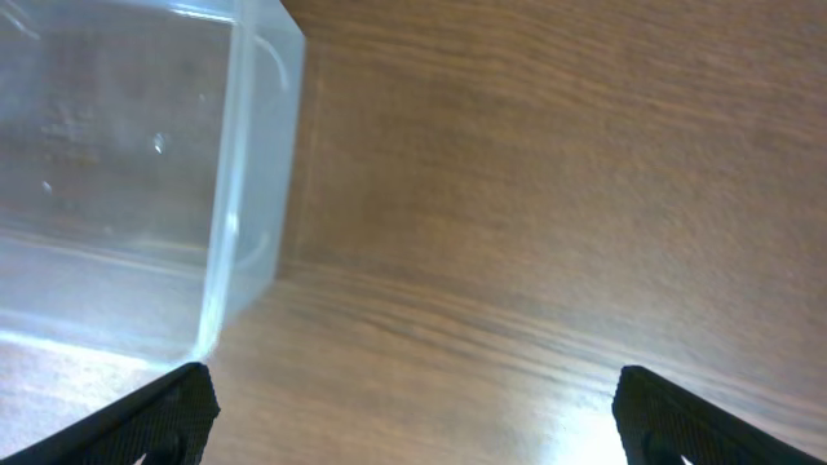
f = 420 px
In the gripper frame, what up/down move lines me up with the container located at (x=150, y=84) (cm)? Go 4.6 centimetres up.
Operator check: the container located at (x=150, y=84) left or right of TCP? I'd say left.
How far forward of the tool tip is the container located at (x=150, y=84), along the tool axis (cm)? 20.9 centimetres in the pointing direction.
